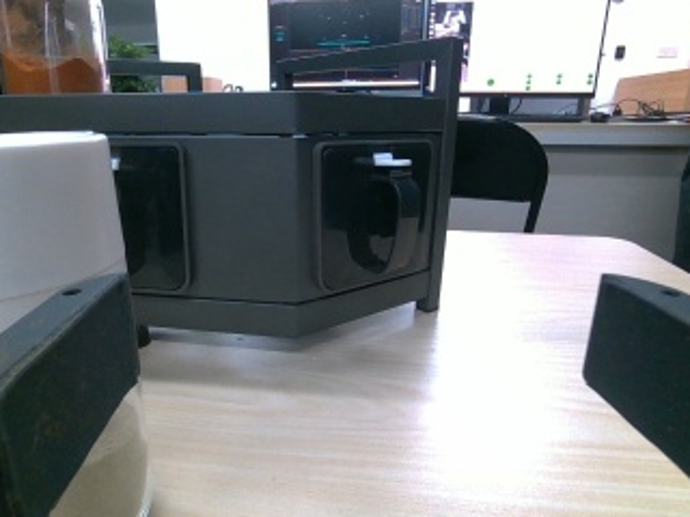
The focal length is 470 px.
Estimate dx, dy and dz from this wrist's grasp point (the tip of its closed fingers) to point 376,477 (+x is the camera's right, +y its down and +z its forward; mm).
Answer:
(8, 61, 32)

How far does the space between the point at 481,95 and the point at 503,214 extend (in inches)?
23.91

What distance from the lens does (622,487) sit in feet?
0.474

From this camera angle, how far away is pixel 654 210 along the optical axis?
1.579 metres

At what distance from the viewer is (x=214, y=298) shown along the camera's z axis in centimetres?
21.4

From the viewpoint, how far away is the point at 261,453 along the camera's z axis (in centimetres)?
15.3

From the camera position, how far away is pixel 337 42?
186.9 centimetres

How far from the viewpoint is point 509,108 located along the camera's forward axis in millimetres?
1861

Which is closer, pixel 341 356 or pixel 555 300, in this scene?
pixel 341 356

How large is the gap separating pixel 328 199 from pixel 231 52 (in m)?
3.801

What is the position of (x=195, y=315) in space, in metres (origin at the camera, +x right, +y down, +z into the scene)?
(-0.071, 0.027, 0.218)

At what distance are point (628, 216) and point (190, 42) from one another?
130.79 inches

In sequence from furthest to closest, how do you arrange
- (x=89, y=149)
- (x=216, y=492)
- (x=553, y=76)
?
(x=553, y=76), (x=216, y=492), (x=89, y=149)

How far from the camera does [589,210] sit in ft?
5.290

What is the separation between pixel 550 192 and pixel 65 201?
1716 millimetres

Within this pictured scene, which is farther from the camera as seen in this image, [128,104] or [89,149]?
[128,104]

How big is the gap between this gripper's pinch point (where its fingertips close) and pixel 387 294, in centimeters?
13.4

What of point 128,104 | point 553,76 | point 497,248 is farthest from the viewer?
point 553,76

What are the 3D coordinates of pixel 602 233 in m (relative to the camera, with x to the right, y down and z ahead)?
(0.864, -0.084, 1.628)

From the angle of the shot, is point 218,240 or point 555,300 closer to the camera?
point 218,240

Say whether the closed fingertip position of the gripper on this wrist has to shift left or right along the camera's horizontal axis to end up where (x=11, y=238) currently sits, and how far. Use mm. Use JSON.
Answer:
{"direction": "left", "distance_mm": 59}

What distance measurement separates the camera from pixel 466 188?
41.41 inches

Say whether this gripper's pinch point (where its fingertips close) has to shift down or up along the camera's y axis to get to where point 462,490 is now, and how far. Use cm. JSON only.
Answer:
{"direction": "down", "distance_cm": 6.2}

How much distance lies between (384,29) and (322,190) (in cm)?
186.2

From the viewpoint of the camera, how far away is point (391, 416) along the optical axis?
0.177 m

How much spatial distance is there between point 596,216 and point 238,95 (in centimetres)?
167.8

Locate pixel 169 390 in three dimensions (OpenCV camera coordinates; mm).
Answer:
(-73, 55, 191)
